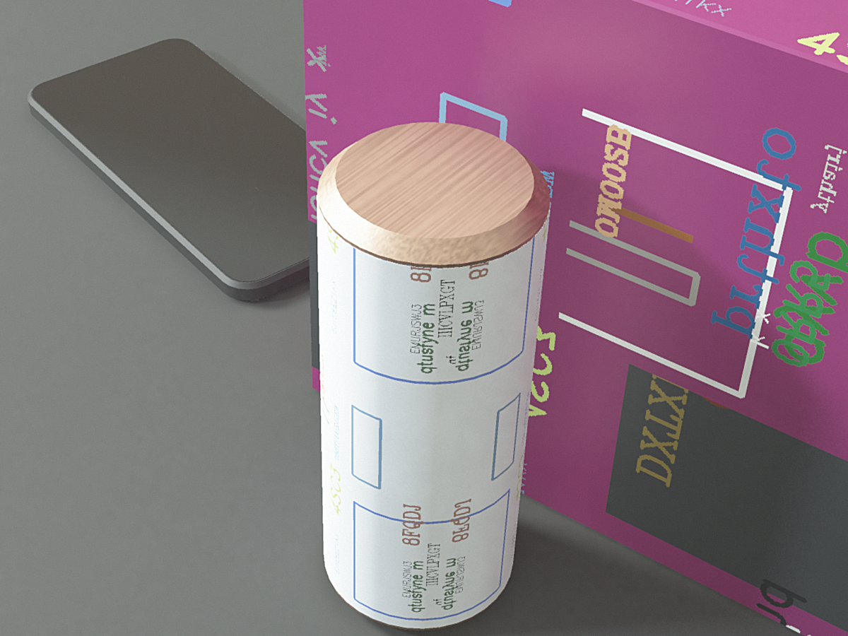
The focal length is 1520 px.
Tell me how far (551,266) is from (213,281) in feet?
0.54

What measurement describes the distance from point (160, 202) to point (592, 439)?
0.658ft

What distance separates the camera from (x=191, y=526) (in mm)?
439

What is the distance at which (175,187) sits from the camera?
0.55m

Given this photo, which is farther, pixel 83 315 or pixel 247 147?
pixel 247 147

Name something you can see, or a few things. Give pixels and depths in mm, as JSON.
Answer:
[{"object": "can", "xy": [426, 367], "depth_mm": 345}]

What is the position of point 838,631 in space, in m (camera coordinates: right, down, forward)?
(0.111, 0.084, 0.406)

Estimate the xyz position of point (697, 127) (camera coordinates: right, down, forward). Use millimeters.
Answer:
(62, -43, 344)

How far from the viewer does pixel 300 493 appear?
450mm

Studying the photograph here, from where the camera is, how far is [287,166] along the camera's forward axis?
56.2cm

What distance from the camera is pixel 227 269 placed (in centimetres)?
51.5

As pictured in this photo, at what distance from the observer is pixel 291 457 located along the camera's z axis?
18.14 inches

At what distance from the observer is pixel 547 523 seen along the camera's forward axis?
0.44 metres

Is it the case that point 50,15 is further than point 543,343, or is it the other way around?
point 50,15

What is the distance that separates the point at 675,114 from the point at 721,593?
14.9 centimetres

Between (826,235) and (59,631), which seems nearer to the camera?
(826,235)

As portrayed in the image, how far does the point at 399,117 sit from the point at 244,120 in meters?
0.20

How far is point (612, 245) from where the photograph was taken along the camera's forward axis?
1.239 feet
